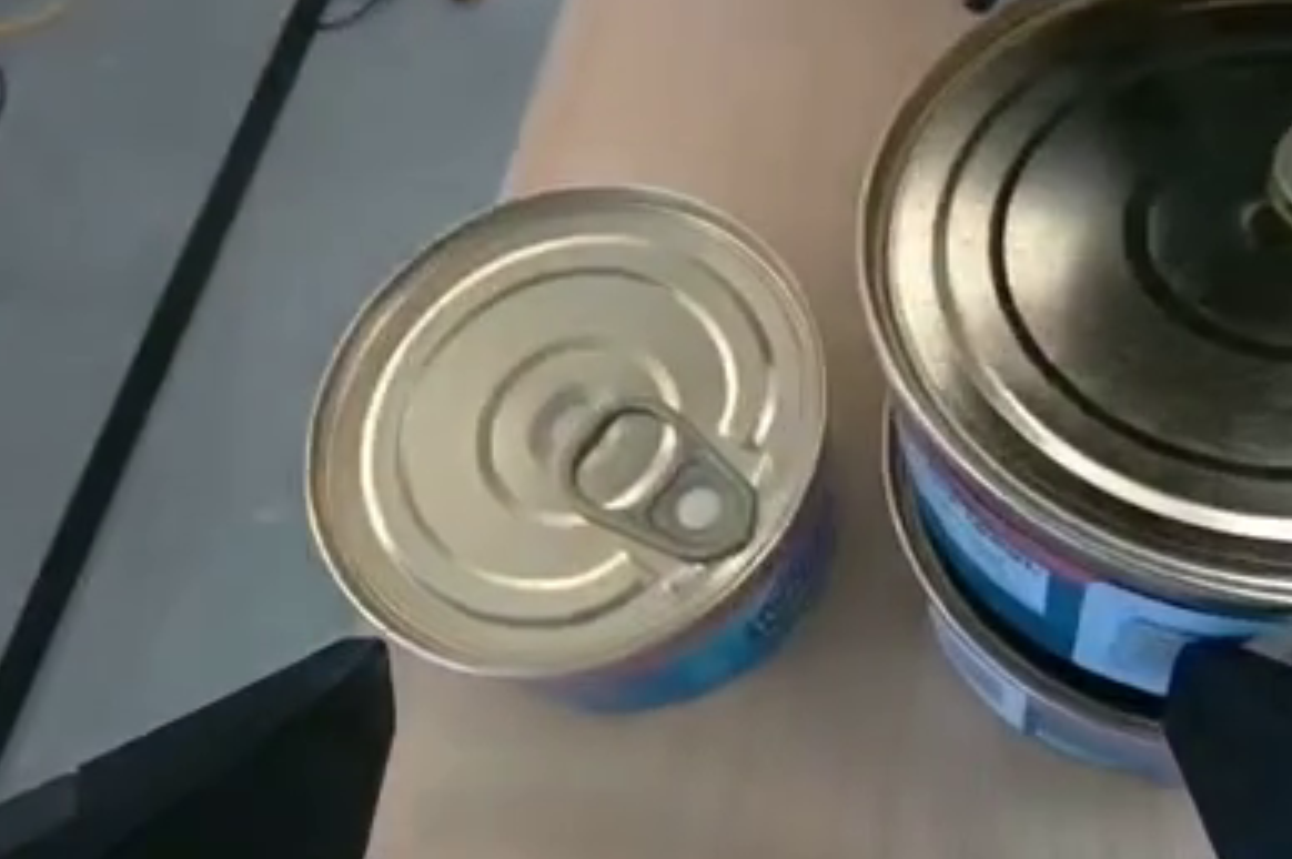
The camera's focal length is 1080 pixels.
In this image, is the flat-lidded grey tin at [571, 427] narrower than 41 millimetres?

No.

